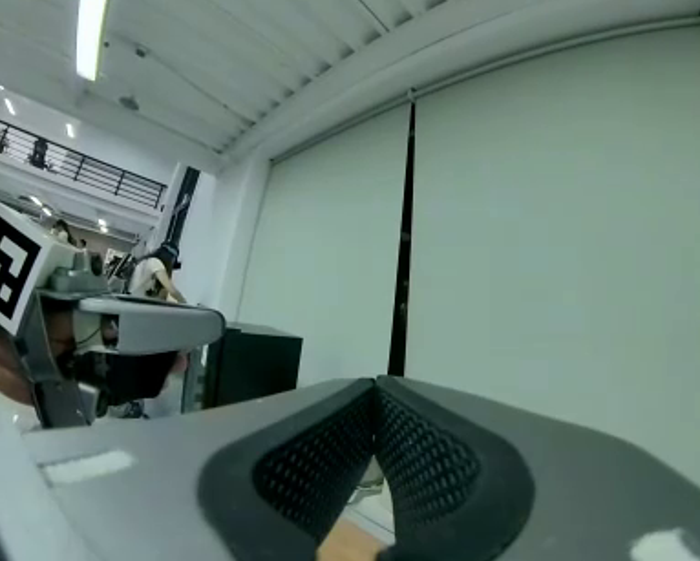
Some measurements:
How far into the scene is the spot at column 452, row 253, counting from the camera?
~48 in
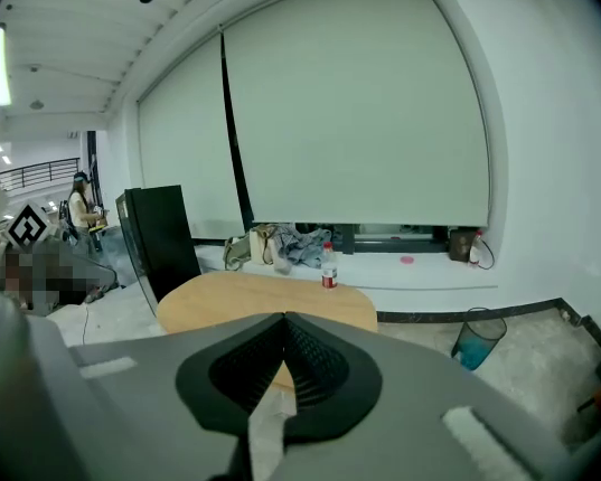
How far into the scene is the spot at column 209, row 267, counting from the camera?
~55 in
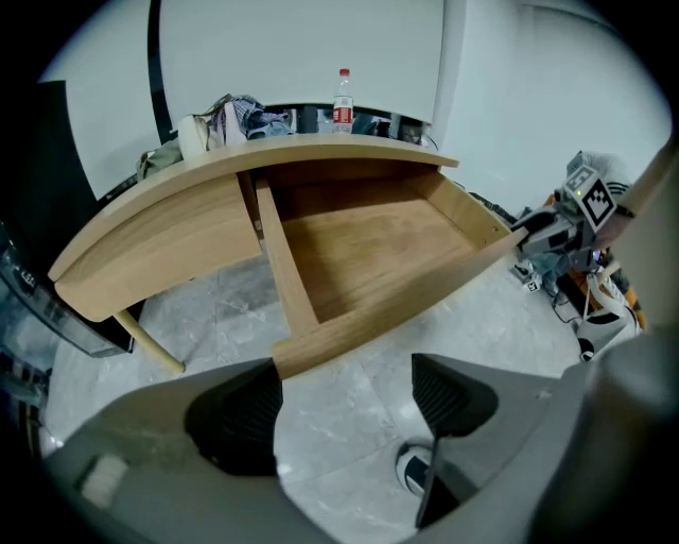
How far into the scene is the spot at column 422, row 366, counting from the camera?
~3 in
